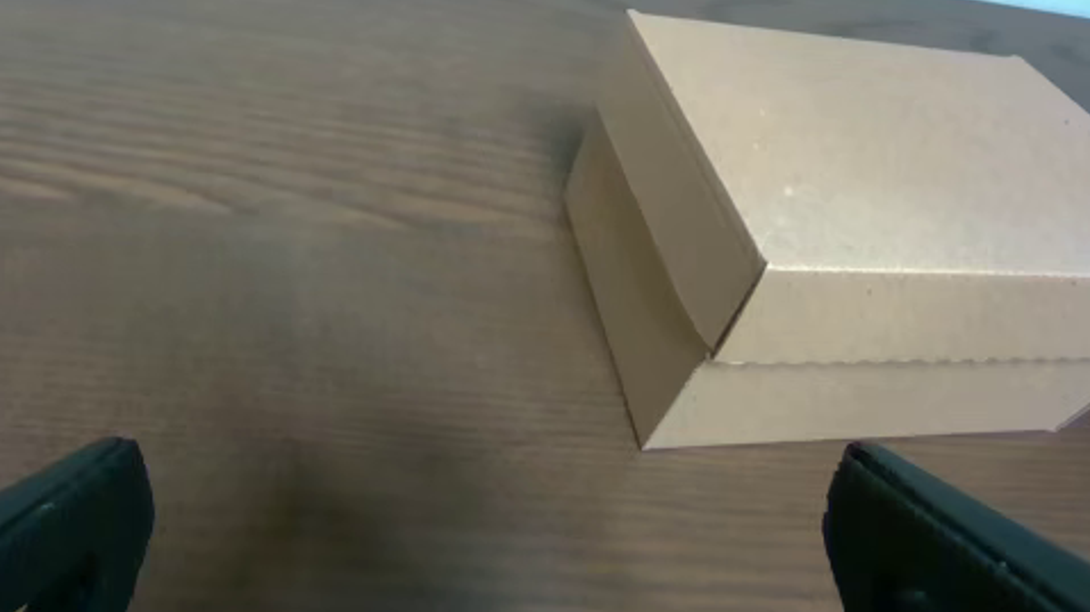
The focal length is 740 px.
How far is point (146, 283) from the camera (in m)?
0.28
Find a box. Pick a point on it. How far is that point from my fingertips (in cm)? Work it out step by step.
Where the fingertips would meet: pixel (475, 481), depth ≈ 9.5 cm
Box: pixel (895, 255), depth ≈ 20.5 cm
Ahead = object depth - fingertip depth = 20.5 - 9.5 = 11.0 cm
Right of the fingertips ≈ 11.6 cm
Down from the fingertips ≈ -2.4 cm
Distance = sqrt(ahead^2 + right^2 + down^2) = sqrt(11.0^2 + 11.6^2 + (-2.4)^2) = 16.2 cm
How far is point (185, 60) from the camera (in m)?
0.38
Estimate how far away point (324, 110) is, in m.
0.37
